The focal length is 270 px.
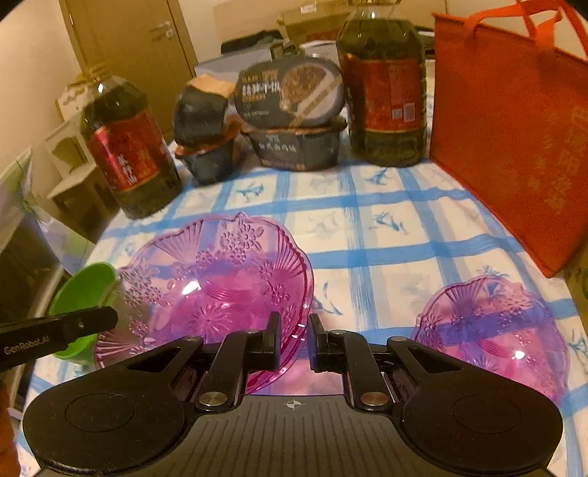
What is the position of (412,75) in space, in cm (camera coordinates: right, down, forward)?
(19.2, -28.8, 34.4)

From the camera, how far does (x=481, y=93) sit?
0.868ft

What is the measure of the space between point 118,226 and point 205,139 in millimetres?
275

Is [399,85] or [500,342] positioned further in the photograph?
[399,85]

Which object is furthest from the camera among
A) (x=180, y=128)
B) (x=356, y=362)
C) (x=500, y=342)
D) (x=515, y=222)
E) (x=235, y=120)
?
(x=235, y=120)

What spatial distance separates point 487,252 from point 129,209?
64.6cm

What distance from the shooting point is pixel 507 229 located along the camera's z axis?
0.317 m

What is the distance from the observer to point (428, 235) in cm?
34.1

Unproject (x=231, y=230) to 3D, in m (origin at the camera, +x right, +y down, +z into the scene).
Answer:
(-0.051, -0.019, 0.219)

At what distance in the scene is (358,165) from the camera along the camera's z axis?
0.483 m

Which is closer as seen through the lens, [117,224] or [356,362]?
[356,362]

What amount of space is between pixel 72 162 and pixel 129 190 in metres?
1.458

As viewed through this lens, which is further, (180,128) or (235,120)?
(235,120)

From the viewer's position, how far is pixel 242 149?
1.880 feet

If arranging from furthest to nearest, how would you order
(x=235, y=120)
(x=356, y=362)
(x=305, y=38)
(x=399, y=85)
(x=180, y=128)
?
(x=305, y=38) > (x=235, y=120) > (x=180, y=128) > (x=399, y=85) > (x=356, y=362)

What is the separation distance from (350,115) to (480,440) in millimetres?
521

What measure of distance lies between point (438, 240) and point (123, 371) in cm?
36.5

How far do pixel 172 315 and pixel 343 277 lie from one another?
20.0 centimetres

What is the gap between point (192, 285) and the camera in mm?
218

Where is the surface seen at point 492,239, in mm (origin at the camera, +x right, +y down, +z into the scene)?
(277, -21, 310)

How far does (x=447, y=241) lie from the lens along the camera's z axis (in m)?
0.328

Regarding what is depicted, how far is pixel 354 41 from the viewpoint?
1.097 ft

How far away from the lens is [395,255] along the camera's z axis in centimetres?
33.1
